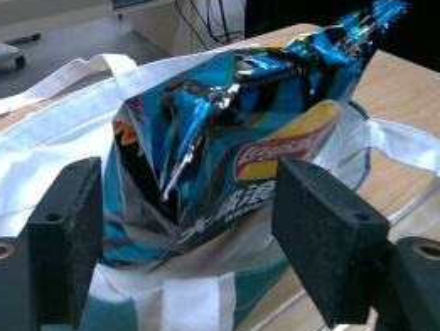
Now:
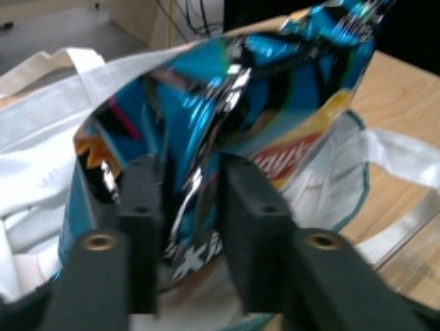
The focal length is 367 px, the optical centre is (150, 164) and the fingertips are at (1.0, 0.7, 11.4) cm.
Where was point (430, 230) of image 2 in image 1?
[430, 211]
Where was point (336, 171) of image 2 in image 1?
[343, 156]
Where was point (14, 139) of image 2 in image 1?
[57, 133]
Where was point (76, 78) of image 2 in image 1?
[112, 80]
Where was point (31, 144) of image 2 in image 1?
[71, 138]
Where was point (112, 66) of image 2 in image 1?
[143, 69]
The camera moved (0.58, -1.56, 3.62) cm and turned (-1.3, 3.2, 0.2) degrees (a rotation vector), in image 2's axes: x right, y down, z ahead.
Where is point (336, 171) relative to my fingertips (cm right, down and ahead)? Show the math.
Match in image 1: (343, 156)
Lens distortion: small
With the camera's turn undone = (343, 156) rotated by (1.3, -3.2, -0.2) degrees = (318, 147)
Disparity in y = 147 − 171 = -24 px
Pixels from centre = 147 − 164 = -17 px
Depth = (focal length × move down − pixels from centre × move ahead) / disparity = (367 × (-1.56) − (-17) × 3.62) / (-24) = (-572.52 − (-61.54)) / (-24) = -510.98 / (-24) = 21.3 cm
Right of the camera = (x − centre x) × depth / focal length = (336 − 150) × 21.3 / 367 = 10.8 cm
Down from the camera = (y − centre y) × depth / focal length = (171 − 164) × 21.3 / 367 = 0.4 cm
Offset = (right, down, depth) − fingertips = (10.8, 0.4, 21.3) − (1.0, 0.7, 11.4) = (9.8, -0.3, 9.9) cm
Between the fingers? no
